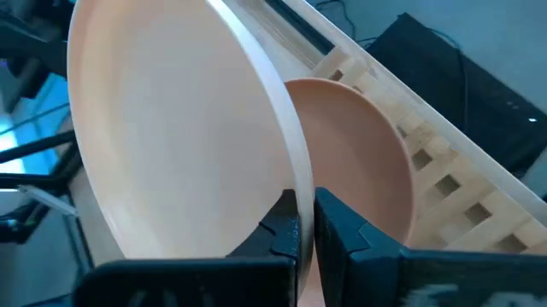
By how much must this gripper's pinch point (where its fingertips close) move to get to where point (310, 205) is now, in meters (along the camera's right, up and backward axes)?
(0.000, 0.002, 0.019)

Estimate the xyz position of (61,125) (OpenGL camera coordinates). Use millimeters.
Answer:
(-670, 88, -846)

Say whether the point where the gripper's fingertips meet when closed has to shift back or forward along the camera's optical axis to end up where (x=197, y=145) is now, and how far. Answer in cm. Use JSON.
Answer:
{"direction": "forward", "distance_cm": 3.4}

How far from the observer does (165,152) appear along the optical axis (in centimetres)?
15.9

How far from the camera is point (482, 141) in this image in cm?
61.7

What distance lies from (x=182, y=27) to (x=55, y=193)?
86.9cm

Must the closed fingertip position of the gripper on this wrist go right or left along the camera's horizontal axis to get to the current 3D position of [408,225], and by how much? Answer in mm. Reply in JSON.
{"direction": "right", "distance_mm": 75}

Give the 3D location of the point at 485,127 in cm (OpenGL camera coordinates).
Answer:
(46.9, 6.1, -61.9)

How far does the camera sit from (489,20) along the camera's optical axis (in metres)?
0.98

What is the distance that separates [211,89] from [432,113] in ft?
1.11

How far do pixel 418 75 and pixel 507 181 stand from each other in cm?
45.6

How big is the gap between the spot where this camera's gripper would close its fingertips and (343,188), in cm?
12.4

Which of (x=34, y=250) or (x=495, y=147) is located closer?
(x=495, y=147)

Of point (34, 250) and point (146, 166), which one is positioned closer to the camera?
point (146, 166)

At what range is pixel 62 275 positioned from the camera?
74.9cm

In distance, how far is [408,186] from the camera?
184 mm

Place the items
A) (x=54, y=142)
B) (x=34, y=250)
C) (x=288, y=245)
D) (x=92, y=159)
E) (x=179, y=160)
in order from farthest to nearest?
1. (x=34, y=250)
2. (x=54, y=142)
3. (x=92, y=159)
4. (x=179, y=160)
5. (x=288, y=245)

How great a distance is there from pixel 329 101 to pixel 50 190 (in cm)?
85.9

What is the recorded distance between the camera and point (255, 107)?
0.11 metres

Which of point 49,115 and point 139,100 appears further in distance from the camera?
point 49,115

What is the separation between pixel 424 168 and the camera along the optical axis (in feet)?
0.71

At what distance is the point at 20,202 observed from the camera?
869 mm

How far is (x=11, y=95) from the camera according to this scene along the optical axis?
2.958 ft

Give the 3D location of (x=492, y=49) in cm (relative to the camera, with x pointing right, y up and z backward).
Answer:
(73.5, 36.2, -93.8)

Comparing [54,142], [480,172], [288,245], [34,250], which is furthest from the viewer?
[34,250]

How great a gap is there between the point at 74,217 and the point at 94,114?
75.8 centimetres

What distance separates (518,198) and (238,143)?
349 millimetres
